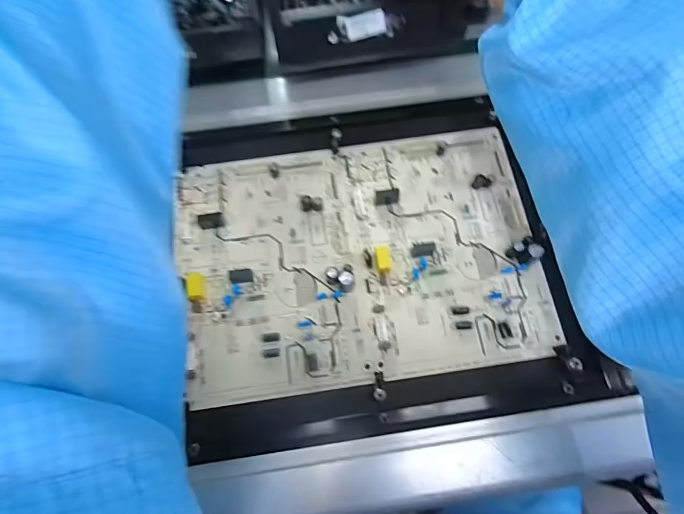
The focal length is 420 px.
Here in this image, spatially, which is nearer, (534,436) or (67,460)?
(67,460)

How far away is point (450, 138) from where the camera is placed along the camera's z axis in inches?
15.07

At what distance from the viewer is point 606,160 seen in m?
0.195

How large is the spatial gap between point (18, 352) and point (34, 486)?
4.3cm

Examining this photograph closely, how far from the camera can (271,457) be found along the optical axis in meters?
0.299

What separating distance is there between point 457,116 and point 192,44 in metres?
0.232

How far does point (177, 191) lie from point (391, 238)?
189 millimetres

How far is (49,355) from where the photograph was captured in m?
0.150

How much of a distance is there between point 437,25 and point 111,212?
0.315 meters

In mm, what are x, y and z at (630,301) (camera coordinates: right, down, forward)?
(143, 22, 210)

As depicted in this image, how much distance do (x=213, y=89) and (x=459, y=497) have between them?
36.9 centimetres

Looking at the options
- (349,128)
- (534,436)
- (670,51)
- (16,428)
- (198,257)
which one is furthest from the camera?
(349,128)

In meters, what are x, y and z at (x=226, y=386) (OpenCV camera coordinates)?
(-0.085, 0.095, 0.314)

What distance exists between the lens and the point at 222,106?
37.7cm

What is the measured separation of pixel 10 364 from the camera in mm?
141

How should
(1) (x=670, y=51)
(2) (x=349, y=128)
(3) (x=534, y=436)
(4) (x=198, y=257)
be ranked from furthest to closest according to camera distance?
(2) (x=349, y=128), (4) (x=198, y=257), (3) (x=534, y=436), (1) (x=670, y=51)

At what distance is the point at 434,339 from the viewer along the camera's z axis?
32.3 cm

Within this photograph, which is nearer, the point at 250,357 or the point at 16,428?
the point at 16,428

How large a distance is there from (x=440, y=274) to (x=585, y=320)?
12.7cm

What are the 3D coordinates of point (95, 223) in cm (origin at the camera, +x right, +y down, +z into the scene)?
(-9.5, -1.3, 16.4)

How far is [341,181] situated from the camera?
1.213 ft

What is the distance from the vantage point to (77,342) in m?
0.161

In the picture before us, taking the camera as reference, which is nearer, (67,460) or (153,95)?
(67,460)
